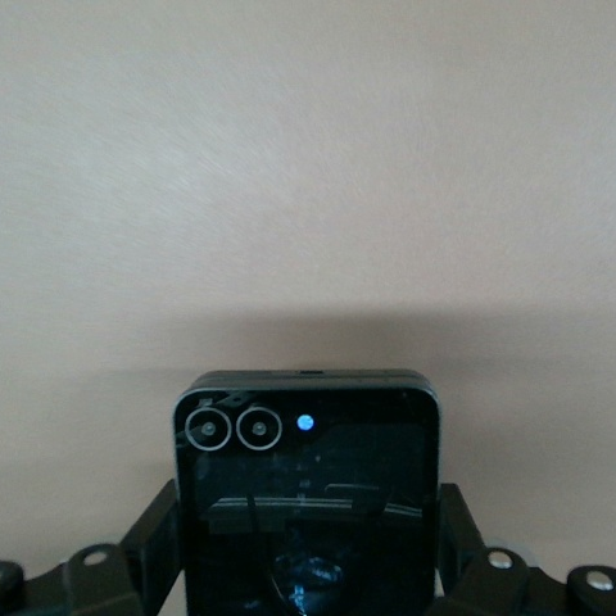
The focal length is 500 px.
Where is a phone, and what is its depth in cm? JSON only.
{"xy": [307, 467], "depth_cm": 13.4}
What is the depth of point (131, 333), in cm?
19.5
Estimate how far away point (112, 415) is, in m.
0.199
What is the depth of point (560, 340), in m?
0.213
